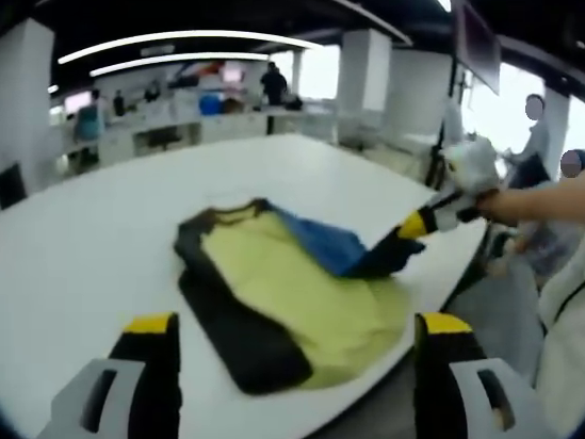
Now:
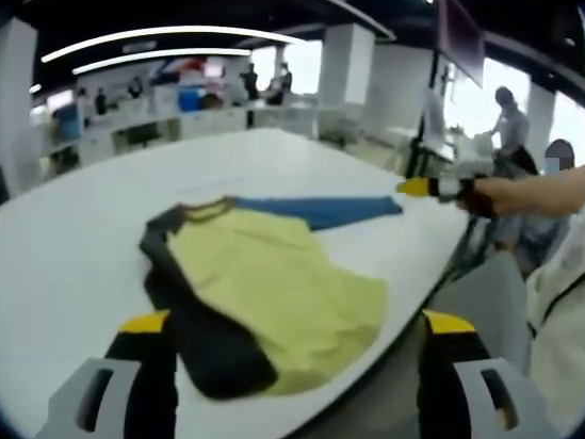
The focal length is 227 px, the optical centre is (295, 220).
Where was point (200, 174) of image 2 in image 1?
[228, 178]
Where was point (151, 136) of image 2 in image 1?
[171, 139]
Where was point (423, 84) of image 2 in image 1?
[442, 92]
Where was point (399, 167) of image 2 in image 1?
[418, 174]
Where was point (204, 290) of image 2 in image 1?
[241, 290]
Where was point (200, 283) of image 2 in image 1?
[237, 284]
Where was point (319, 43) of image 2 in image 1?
[336, 48]
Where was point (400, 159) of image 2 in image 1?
[419, 166]
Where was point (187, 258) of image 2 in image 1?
[222, 259]
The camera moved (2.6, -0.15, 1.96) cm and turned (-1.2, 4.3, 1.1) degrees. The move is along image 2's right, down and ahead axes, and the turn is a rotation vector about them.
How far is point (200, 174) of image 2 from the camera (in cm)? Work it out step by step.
Match in image 1: (228, 178)
Lens distortion: too large to triangulate
Depth by eye ≈ 66.1 cm
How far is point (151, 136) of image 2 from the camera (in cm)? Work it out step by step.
Match in image 1: (171, 139)
Lens distortion: too large to triangulate
Depth by eye ≈ 263.3 cm
